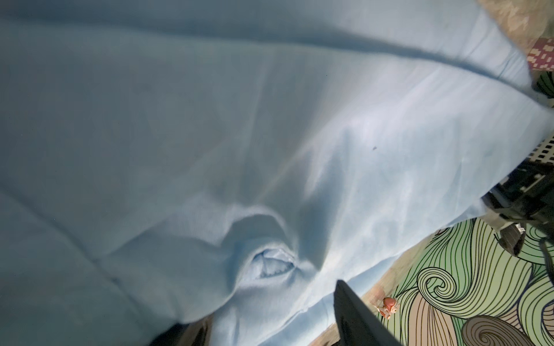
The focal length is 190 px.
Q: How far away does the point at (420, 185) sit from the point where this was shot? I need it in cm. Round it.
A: 13
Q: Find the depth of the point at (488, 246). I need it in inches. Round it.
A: 25
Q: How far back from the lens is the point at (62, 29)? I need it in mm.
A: 40
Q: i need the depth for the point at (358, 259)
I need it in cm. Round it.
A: 13
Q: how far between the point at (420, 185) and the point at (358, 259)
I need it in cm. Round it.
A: 6
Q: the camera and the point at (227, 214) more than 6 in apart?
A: no
